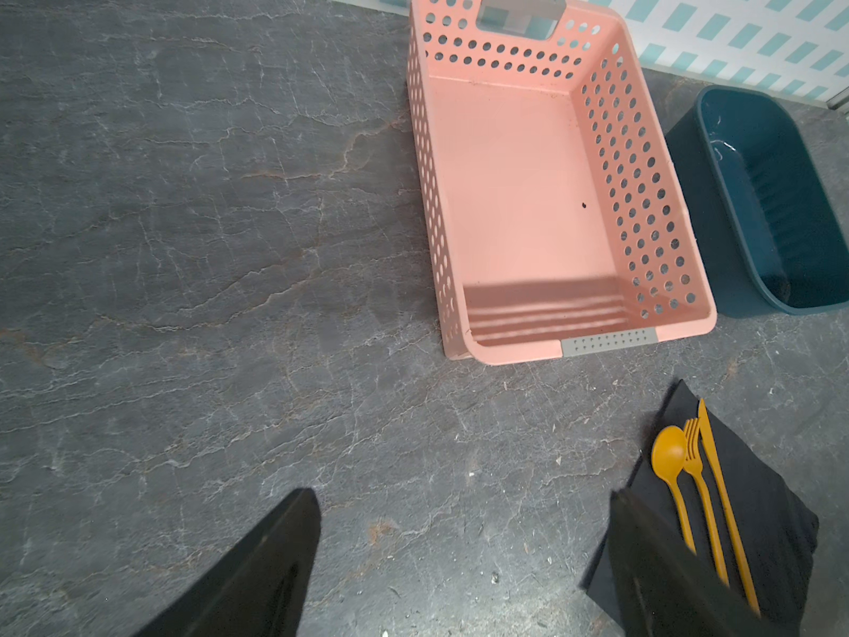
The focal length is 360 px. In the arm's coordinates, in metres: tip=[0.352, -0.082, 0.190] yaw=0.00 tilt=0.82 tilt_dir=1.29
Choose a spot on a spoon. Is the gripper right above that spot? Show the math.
Spoon: at (668, 445)
Going straight down, the gripper lands at: (385, 463)
Error right in the image ≈ 0.245 m
Error up in the image ≈ 0.008 m
Image right, in the arm's axes = (cos(yaw), sin(yaw)) = (cos(0.00), sin(0.00)) = (1.000, 0.000)
Image up, in the arm's axes = (-sin(yaw), cos(yaw)) = (0.000, 1.000)
Move = error right · image right + error up · image up = 0.245 · (1.000, 0.000) + 0.008 · (0.000, 1.000) = (0.245, 0.008) m
New position = tip + move = (0.352, -0.082) + (0.245, 0.008) = (0.597, -0.074) m
Length of the move = √(0.245² + 0.008²) = 0.245 m
Lined up (within 0.02 m)? 0.245 ≥ 0.02, so no
